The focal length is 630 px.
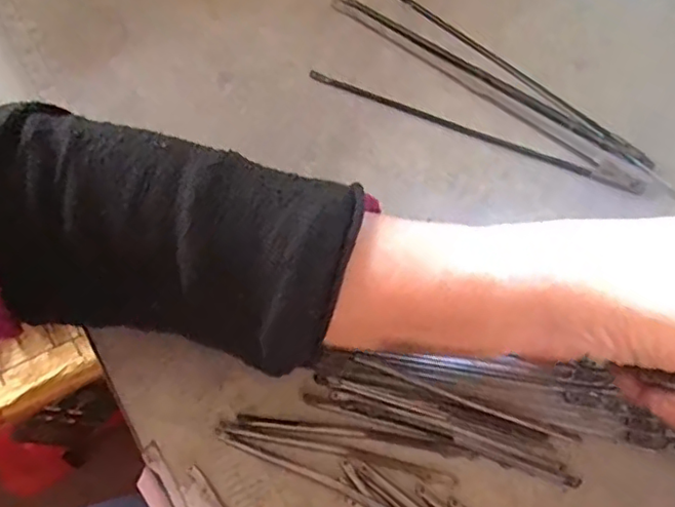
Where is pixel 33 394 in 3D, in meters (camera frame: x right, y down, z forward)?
(-0.218, 0.101, 0.446)

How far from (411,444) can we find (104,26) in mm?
253

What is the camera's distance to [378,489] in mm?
244

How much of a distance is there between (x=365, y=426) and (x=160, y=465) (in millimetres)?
83

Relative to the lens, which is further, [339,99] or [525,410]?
[339,99]

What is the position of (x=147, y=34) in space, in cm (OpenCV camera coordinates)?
(-9.9, -11.4, 32.8)

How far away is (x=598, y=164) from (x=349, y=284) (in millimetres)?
179

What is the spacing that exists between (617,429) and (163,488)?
0.186 meters

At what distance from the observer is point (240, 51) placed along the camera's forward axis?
0.332 meters

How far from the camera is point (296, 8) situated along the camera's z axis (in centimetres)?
34.7

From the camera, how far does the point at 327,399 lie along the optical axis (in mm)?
261

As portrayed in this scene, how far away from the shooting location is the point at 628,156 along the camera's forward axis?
1.051ft

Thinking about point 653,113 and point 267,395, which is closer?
point 267,395

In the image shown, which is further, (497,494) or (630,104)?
(630,104)

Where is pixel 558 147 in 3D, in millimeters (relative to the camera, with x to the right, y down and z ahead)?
(112, -54, 320)

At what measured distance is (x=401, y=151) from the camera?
31.8 centimetres

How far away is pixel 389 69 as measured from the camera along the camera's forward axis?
1.108ft

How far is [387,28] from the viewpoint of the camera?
1.143ft

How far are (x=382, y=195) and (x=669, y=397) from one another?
5.90 inches

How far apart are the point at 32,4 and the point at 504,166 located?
25.5cm

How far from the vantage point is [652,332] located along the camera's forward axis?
18.8 cm
